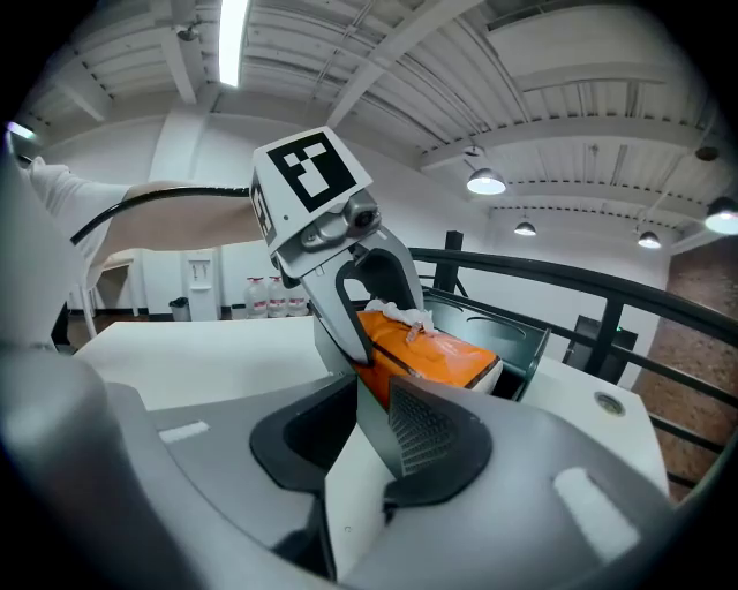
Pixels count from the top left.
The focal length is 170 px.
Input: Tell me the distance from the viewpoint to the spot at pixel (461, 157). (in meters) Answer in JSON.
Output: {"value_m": 2.19}
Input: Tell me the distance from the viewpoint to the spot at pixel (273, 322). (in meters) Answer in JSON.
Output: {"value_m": 0.31}
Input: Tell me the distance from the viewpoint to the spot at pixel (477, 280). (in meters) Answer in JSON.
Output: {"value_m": 4.22}
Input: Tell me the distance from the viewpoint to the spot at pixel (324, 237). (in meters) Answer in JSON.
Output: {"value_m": 0.12}
